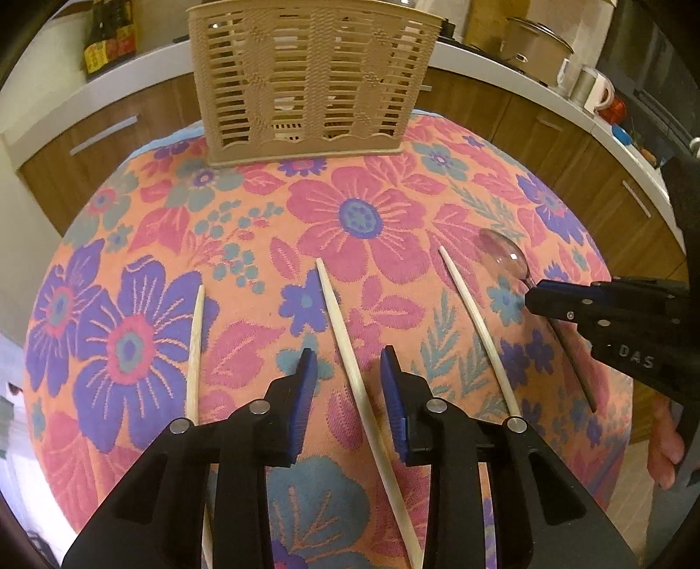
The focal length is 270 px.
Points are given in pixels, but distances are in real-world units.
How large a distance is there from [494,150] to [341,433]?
366 millimetres

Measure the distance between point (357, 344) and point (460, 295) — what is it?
7.5 cm

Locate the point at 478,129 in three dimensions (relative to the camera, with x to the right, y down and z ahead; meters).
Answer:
(0.293, -0.365, 0.480)

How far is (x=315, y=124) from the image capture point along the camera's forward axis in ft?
0.61

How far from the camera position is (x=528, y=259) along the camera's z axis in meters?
0.19

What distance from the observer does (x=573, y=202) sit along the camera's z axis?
67.5 cm

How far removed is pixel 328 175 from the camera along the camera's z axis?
0.20 metres

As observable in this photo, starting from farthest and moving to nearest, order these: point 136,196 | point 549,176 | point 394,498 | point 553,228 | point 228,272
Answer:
point 549,176 > point 553,228 > point 136,196 > point 228,272 > point 394,498

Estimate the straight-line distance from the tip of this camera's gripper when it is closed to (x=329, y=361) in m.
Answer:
0.01

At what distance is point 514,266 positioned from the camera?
0.560ft

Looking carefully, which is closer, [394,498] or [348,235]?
[394,498]

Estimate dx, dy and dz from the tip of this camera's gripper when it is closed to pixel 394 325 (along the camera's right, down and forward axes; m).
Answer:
(0.025, -0.015, 0.015)

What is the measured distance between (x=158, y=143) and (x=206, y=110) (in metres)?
0.12

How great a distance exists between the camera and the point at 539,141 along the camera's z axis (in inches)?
20.69

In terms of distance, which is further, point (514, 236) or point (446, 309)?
point (514, 236)

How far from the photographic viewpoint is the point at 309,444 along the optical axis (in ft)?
0.36

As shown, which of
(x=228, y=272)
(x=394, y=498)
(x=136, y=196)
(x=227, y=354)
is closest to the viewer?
(x=394, y=498)

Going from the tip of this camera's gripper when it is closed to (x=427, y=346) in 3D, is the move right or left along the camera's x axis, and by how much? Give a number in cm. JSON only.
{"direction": "right", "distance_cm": 4.3}

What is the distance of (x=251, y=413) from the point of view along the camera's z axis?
2.75 inches

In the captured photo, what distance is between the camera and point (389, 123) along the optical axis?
206 millimetres

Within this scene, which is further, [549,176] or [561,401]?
[549,176]

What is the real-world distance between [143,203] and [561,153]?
1.02 m

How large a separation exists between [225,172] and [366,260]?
14.2 cm

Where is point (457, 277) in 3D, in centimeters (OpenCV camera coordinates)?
(6.9, -0.8, 16.3)

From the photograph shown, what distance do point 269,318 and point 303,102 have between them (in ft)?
0.53

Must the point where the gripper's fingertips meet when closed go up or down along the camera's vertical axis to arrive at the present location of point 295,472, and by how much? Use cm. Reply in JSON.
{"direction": "down", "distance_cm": 4.9}

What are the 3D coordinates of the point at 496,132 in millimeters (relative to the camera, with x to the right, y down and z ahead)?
(353, -378, 493)
